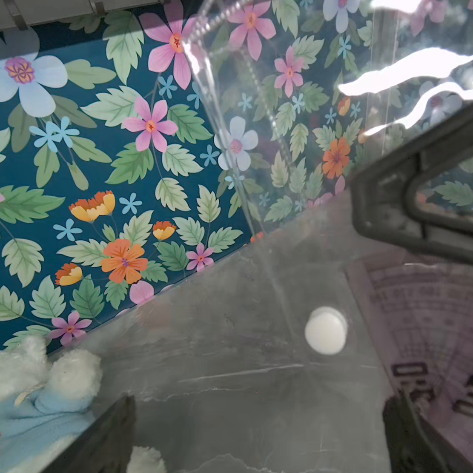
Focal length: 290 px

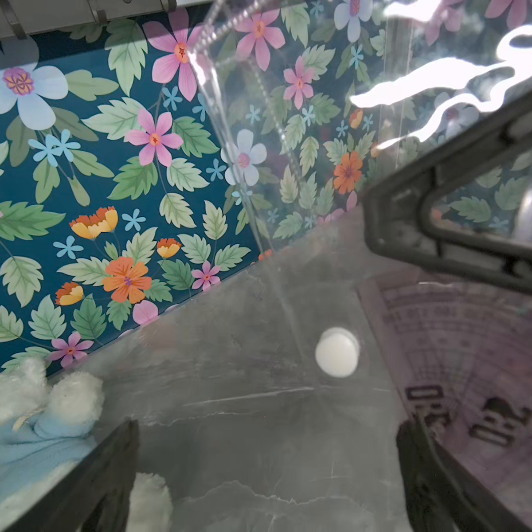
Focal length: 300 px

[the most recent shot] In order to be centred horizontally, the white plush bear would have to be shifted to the right.
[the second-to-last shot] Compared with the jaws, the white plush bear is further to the left in the image.
